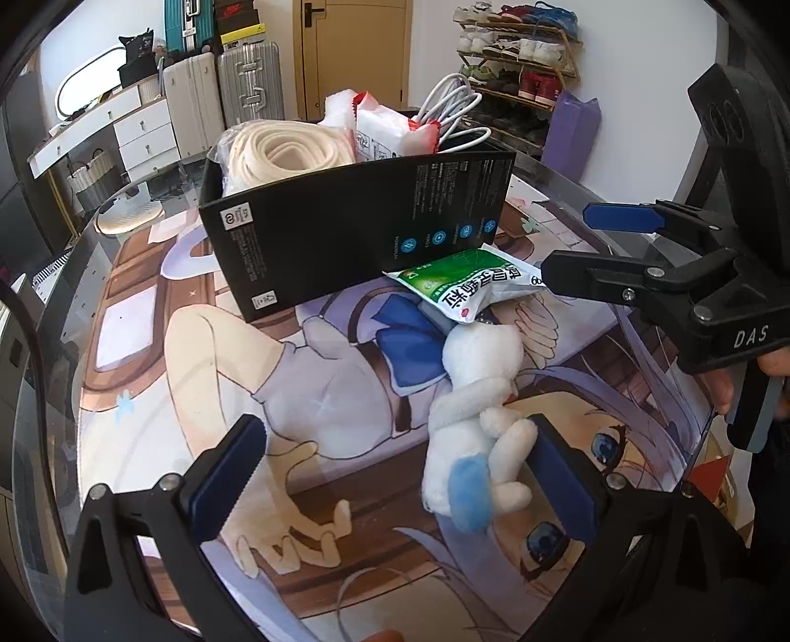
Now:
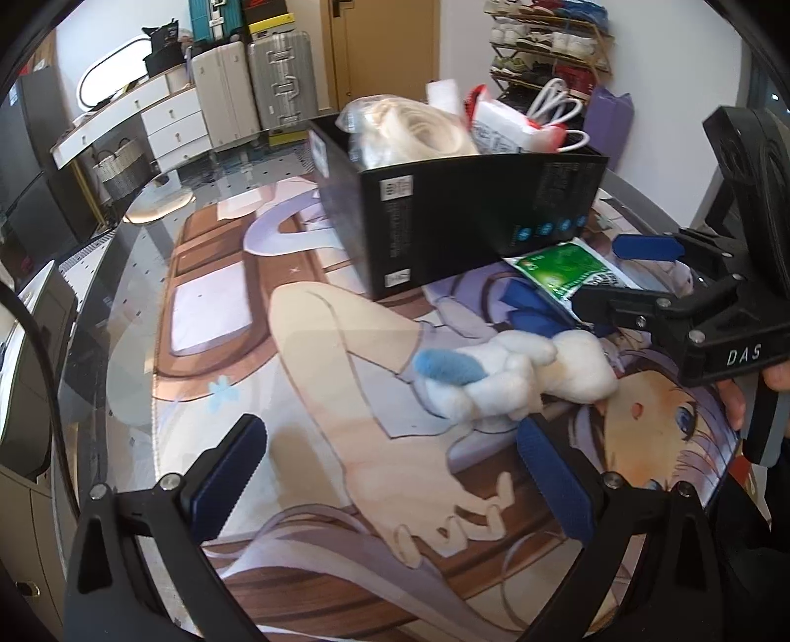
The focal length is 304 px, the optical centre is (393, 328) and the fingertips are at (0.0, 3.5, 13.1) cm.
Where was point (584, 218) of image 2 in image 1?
[493, 222]
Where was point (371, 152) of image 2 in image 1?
[229, 181]
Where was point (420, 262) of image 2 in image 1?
[284, 284]
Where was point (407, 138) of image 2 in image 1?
[259, 163]
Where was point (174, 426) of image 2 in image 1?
[91, 433]
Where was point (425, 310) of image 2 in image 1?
[292, 331]
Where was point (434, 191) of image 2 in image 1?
[281, 214]
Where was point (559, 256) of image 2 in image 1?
[451, 262]
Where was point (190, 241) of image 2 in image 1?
[123, 264]
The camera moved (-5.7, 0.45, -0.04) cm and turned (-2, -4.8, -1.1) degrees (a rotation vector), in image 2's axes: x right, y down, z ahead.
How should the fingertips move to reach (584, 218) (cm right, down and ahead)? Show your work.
Match in image 1: (493, 222)
Lens distortion: too large to triangulate
Depth ≈ 18.3 cm
Right of the camera ≈ 14.2 cm
Down from the camera ≈ -8.2 cm
From the fingertips = (right, down, depth) − fingertips = (14.2, -8.2, 18.3) − (0.0, 3.5, 13.1) = (14.2, -11.7, 5.2) cm
Would closing now pinch that exact spot? no
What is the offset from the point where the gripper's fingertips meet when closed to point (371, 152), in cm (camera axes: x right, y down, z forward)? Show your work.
Match in image 1: (229, 181)
Lens distortion: too large to triangulate
Depth ≈ 12.1 cm
Right of the camera ≈ -1.0 cm
Down from the camera ≈ -7.9 cm
From the fingertips = (right, down, depth) − fingertips = (-1.0, -7.9, 12.1) − (0.0, 3.5, 13.1) = (-1.0, -11.4, -1.0) cm
Would closing now pinch that exact spot? no
